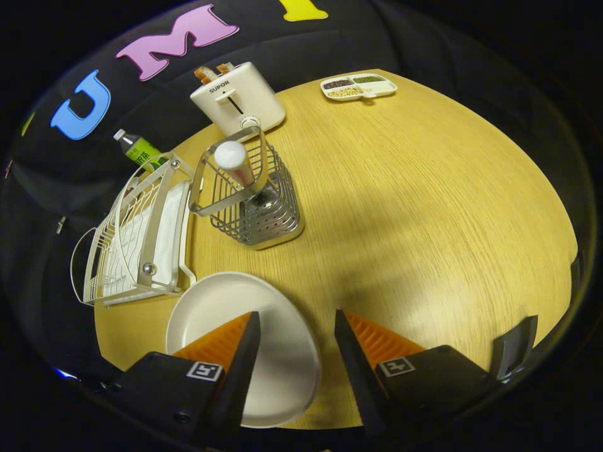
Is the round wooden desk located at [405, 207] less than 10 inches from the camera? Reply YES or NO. YES
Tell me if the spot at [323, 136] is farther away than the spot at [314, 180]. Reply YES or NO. YES
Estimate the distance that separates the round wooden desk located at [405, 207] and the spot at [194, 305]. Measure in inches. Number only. 9.6
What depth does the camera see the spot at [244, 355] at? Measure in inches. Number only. 3.2
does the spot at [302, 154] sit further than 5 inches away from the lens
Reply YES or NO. YES
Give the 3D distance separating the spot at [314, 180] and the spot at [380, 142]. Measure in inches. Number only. 4.1
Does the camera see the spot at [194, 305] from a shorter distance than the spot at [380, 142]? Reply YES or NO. YES
